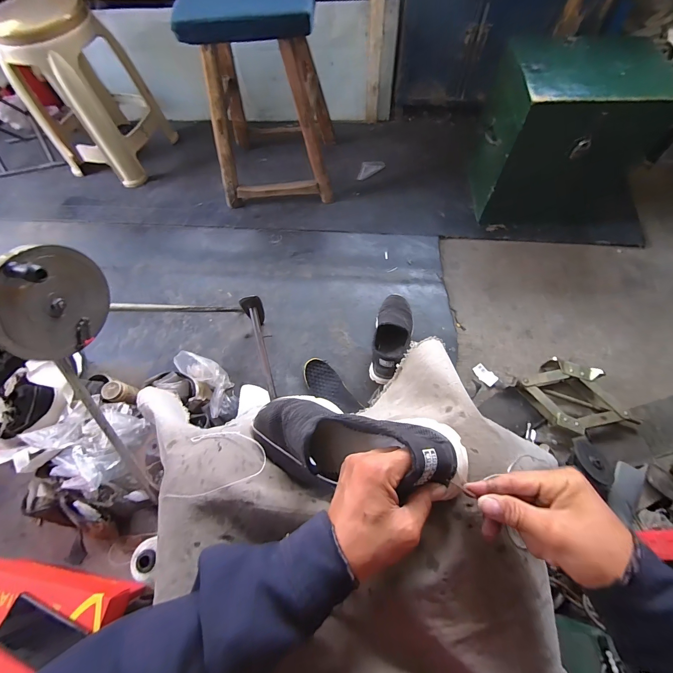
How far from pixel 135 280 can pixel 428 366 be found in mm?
878

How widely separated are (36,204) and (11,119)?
0.375 meters

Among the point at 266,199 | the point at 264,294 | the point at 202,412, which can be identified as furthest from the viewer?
the point at 266,199

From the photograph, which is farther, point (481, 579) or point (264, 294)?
point (264, 294)

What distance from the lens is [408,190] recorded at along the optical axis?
114.4 cm

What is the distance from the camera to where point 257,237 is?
103.5 centimetres

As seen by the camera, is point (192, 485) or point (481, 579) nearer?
point (481, 579)

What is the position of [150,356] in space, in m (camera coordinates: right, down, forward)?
(-0.520, 0.057, 0.897)

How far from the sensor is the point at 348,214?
1.079 metres

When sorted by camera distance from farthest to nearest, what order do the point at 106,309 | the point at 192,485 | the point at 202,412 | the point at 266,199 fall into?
the point at 266,199
the point at 202,412
the point at 106,309
the point at 192,485

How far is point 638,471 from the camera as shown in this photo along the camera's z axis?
66.9 centimetres

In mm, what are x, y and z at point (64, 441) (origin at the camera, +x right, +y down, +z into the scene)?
(-550, 213, 649)

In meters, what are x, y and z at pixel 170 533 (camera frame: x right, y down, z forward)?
(-0.176, 0.208, 0.339)

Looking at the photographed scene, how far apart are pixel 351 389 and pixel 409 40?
1.103 meters

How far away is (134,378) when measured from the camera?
871 mm

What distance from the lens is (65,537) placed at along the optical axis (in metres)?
0.666

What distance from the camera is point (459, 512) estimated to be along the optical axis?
12.48 inches

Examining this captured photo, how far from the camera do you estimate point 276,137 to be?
1190 mm

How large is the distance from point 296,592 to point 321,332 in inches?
26.67

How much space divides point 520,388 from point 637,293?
0.479 metres

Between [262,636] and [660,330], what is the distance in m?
1.101

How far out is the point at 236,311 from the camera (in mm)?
865

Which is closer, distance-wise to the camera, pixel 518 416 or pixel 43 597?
pixel 43 597
